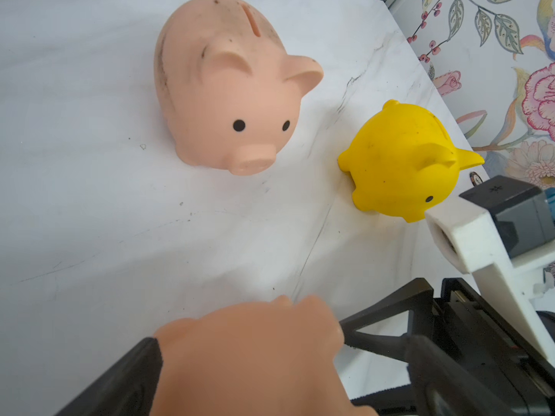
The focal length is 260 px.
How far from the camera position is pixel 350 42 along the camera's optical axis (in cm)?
44.1

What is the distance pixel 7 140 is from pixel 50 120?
0.087 ft

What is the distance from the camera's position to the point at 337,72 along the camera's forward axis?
0.39 m

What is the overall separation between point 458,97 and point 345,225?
1.758ft

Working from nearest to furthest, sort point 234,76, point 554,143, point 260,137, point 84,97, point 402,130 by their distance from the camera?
point 234,76, point 260,137, point 84,97, point 402,130, point 554,143

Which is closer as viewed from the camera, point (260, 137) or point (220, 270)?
point (260, 137)

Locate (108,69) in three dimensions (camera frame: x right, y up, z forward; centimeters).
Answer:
(-13.8, 10.6, 21.5)

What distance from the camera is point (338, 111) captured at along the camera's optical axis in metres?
0.35

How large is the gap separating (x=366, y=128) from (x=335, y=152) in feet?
0.17

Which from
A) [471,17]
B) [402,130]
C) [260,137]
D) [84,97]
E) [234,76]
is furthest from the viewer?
[471,17]

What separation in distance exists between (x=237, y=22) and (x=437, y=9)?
26.10 inches

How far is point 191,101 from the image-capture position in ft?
0.51

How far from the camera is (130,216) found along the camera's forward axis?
18.4cm

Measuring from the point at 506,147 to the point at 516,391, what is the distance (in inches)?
23.99

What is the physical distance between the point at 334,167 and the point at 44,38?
27.6 centimetres

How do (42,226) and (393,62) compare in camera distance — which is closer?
(42,226)

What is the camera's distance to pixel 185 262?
0.624 ft

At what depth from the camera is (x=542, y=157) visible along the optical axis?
507 millimetres

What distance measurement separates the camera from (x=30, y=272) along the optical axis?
15.0 cm

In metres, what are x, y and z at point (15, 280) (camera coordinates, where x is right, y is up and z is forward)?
(-0.144, -0.037, 0.146)

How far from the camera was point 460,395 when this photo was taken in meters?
0.07

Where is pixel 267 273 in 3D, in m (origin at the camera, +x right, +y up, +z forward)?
(-0.008, -0.051, 0.217)

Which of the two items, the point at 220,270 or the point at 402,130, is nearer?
the point at 220,270
